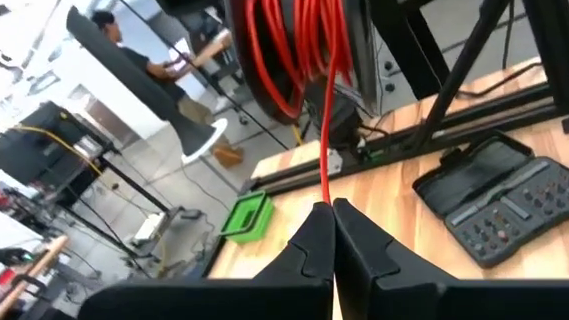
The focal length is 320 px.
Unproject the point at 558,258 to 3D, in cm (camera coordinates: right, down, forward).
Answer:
(30.3, 10.9, 33.9)

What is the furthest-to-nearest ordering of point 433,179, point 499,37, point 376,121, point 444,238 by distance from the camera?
1. point 499,37
2. point 376,121
3. point 433,179
4. point 444,238

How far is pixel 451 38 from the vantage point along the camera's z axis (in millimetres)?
2451

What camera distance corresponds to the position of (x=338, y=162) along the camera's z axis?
714mm

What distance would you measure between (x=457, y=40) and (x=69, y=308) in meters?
3.477

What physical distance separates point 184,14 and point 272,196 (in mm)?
652

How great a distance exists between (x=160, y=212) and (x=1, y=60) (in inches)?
86.90

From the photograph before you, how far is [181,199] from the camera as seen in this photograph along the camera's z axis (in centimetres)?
358.0

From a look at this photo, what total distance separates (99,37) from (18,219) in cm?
240.9

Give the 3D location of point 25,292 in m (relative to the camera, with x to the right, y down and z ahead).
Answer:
(-1.636, 0.839, 2.104)

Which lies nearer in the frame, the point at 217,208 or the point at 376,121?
the point at 376,121

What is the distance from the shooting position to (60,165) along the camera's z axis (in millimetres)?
2582

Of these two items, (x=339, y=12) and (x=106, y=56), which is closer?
(x=339, y=12)

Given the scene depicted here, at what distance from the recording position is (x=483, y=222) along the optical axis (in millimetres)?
405

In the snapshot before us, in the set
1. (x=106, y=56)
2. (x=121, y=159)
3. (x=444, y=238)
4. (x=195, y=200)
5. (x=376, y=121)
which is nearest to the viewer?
(x=444, y=238)

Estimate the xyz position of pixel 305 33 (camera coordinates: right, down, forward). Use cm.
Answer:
(0.7, -4.0, 10.2)

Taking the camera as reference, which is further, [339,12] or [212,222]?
[212,222]

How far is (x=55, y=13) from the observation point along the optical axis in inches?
143.83

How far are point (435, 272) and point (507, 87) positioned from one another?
65.2 centimetres

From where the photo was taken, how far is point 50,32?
11.878ft

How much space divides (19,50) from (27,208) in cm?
163.3

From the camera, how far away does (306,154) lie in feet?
2.892

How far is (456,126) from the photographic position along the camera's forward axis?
574 millimetres
